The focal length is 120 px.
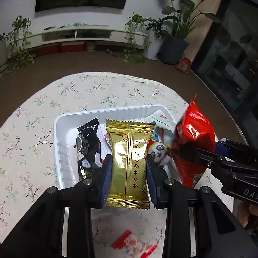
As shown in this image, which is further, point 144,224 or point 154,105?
point 154,105

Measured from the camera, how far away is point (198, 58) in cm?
216.2

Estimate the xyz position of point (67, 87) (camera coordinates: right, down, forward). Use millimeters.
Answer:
(-187, -125, 322)

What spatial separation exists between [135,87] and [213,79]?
2768 millimetres

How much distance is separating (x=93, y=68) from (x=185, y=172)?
4.899 feet

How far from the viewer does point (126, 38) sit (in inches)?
59.77

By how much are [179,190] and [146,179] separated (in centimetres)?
4.7

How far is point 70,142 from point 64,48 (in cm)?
190.5

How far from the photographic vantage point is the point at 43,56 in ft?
4.203

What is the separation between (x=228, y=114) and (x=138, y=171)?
2579mm

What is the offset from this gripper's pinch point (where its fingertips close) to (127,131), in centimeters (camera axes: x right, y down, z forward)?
(-0.1, -3.1, 0.9)

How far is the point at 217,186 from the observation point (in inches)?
9.95

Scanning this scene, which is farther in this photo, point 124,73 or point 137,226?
point 124,73

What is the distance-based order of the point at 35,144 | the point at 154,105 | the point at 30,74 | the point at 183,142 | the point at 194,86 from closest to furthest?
the point at 183,142 < the point at 35,144 < the point at 154,105 < the point at 30,74 < the point at 194,86

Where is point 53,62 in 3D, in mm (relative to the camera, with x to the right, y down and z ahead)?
(-999, -870, 1223)

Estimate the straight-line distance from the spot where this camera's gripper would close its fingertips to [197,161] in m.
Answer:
0.094

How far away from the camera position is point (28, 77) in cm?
97.1

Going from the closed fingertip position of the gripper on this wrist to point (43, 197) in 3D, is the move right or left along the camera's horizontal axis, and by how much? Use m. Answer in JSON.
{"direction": "left", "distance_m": 0.054}

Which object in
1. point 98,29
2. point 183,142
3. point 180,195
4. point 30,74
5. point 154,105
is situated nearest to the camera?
point 180,195

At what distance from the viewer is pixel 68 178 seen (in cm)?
18.4

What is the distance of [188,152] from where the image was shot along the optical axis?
0.503 ft

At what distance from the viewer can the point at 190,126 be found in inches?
5.64

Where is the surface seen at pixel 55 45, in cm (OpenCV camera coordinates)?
(-109.1, -123.6, 127.0)

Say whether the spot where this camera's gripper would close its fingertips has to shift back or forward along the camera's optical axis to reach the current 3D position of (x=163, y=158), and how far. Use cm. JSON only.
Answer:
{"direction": "forward", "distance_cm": 8.9}

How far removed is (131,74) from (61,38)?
3.939 feet

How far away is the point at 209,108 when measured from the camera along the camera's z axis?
158.4 centimetres

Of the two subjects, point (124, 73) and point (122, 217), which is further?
point (124, 73)
